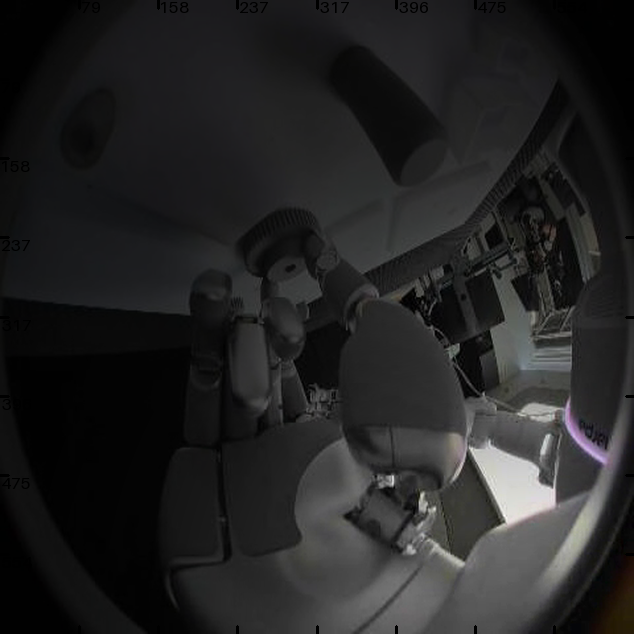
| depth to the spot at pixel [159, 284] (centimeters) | 10.3 |
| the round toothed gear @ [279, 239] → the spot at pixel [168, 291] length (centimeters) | 9.7 |
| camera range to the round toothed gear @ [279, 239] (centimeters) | 10.5 |
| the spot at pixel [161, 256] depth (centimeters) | 8.5 |
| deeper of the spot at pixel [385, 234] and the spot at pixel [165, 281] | spot at pixel [385, 234] |
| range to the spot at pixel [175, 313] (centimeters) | 14.6 |
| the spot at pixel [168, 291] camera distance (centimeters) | 11.5 |
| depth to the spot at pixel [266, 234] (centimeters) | 10.0 |
